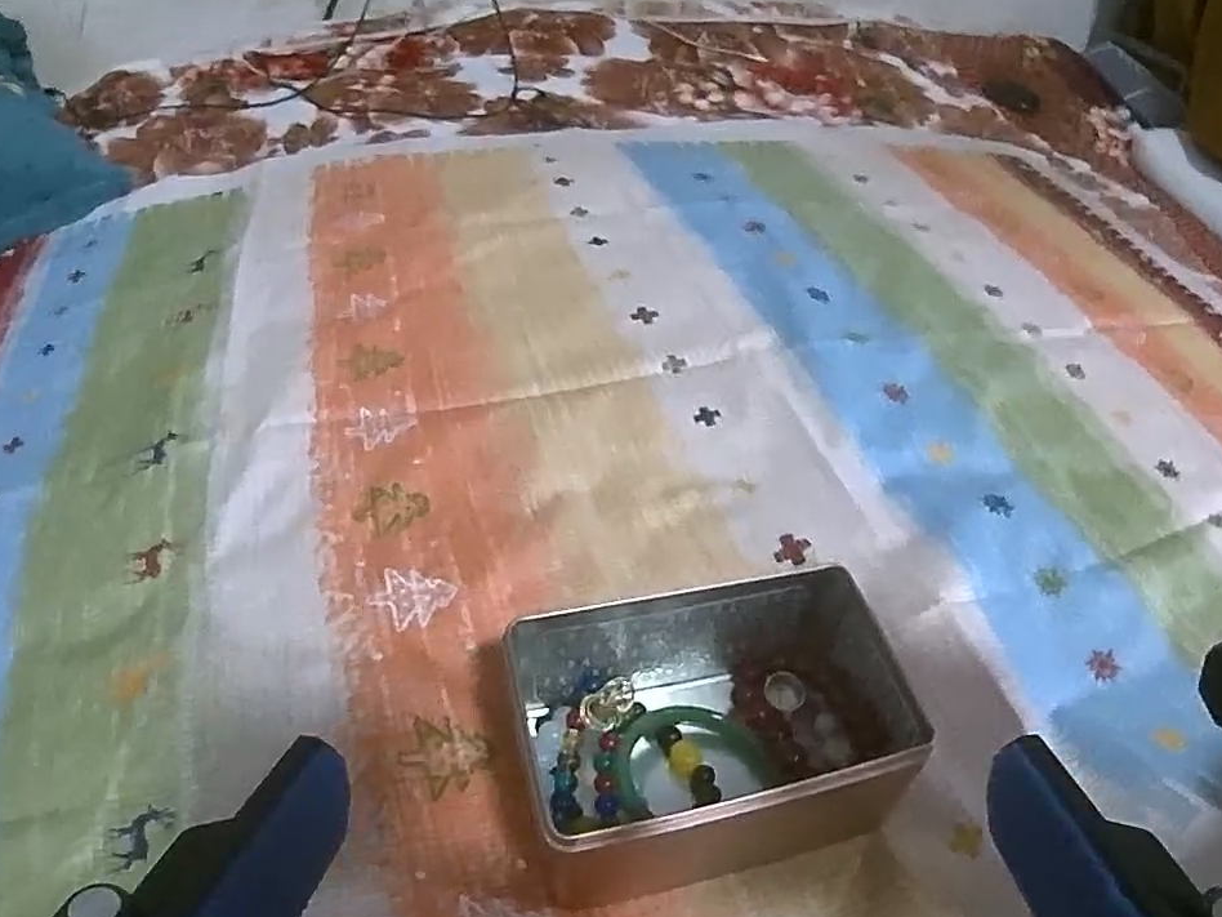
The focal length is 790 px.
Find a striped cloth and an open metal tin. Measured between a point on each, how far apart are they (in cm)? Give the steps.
Striped cloth: pixel (602, 400), depth ≈ 47.7 cm
Open metal tin: pixel (744, 845), depth ≈ 26.5 cm
Gap across the image ≈ 20.1 cm
Depth gap = 47.7 - 26.5 = 21.2 cm
Total distance = √(gap across the image² + depth gap²) = √(20.1² + 21.2²) = 29.2 cm
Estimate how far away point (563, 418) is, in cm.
46.1
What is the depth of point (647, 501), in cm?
42.1
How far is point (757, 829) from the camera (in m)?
0.258
